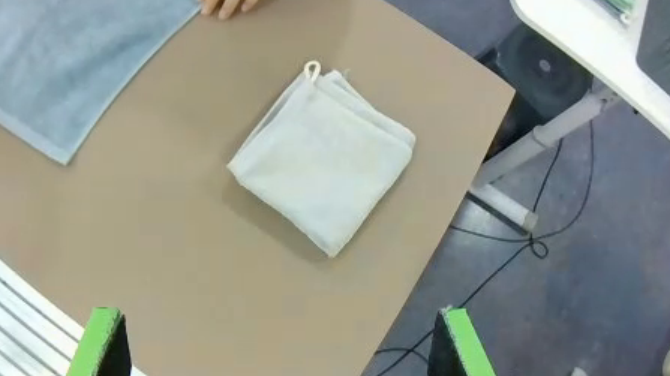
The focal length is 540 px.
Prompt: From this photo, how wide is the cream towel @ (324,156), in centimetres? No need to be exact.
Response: About 17 centimetres

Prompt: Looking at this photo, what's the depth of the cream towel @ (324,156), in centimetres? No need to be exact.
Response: About 65 centimetres

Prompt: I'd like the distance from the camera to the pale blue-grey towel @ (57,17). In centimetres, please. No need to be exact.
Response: About 70 centimetres

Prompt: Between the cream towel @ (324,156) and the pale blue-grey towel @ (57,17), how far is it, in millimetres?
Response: About 421 millimetres

